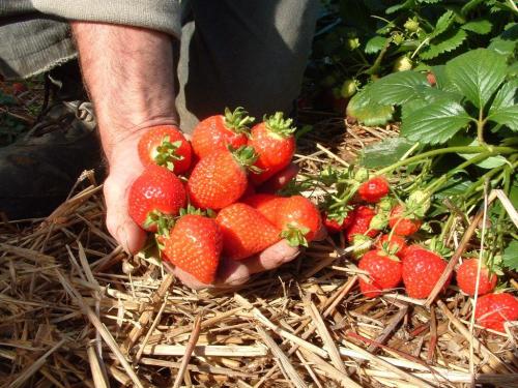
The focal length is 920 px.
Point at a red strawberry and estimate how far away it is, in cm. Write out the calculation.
Location: (271, 146)
Edges: (260, 183), (281, 112)
Size in pixels = √((281 − 260)² + (183 − 112)²) = 74 px
True size ≈ 5.6 cm
Depth = focal length × true size ÷ size in pixels = 920 × 5.6 ÷ 74 = 69.6 cm
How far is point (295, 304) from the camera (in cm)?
72.9
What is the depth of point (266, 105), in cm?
100.0
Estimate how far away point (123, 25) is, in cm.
78.0
